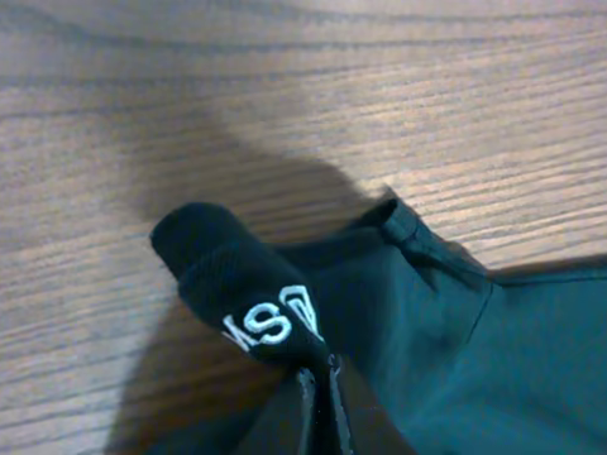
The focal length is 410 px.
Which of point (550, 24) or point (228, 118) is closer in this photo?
point (228, 118)

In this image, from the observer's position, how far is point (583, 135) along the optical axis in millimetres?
221

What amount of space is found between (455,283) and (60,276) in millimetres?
188

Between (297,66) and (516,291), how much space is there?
0.537ft

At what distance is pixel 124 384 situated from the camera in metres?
0.188

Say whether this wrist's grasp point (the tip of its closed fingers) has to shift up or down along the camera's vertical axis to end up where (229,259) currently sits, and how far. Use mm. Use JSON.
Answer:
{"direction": "up", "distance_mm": 26}

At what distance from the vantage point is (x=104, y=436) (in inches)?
7.37

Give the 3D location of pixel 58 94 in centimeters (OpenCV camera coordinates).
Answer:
(-10.7, -5.8, 18.3)

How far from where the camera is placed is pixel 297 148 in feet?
0.650

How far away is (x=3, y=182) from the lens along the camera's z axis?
18.0cm

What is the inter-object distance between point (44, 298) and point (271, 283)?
135mm

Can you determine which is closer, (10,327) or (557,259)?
(10,327)

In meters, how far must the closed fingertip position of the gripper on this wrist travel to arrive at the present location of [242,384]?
0.113

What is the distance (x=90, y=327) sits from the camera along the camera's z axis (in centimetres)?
18.6

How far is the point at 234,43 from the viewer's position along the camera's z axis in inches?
7.61

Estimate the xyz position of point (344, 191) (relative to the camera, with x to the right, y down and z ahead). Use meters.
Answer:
(0.020, -0.018, 0.202)

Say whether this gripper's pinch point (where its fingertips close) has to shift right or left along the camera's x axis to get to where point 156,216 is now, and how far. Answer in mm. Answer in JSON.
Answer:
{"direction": "left", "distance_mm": 70}

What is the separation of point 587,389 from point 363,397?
22.4 cm

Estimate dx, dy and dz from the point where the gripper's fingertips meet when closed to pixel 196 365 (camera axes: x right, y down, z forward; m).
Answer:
(-0.053, 0.030, 0.097)

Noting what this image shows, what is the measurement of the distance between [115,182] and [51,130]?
34mm

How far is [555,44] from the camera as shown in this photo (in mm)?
218

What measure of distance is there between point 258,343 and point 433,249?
13.8 cm

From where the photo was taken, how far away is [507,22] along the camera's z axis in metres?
0.213

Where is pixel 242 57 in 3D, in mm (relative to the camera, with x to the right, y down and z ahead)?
(-29, -80, 194)
